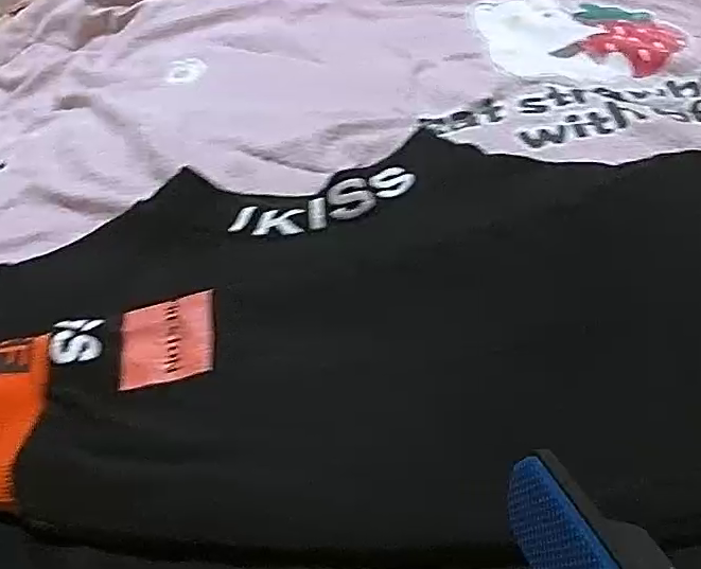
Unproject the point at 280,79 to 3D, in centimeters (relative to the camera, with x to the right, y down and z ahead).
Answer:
(-4.7, -14.4, 44.0)

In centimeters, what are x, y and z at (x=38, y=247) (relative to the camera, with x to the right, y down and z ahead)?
(-18.6, -2.2, 35.8)

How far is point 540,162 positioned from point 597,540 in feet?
0.778

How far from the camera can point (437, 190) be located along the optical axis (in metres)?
0.302

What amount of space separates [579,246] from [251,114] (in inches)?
9.80

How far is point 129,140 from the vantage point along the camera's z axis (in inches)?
16.29

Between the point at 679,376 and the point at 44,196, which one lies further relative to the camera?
the point at 44,196

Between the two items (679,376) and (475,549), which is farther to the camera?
(679,376)

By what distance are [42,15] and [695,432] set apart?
0.718m

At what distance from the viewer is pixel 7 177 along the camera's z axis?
1.440 feet

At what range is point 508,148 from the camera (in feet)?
1.081

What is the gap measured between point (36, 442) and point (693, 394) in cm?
23.7

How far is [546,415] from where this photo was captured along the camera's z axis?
7.88 inches

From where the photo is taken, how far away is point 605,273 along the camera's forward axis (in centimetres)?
23.0

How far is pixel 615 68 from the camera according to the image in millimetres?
357

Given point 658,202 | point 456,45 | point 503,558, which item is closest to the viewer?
point 503,558

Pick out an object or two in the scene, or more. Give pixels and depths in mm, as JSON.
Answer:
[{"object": "black sweater", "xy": [358, 385], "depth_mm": 226}]

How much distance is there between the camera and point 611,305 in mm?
220
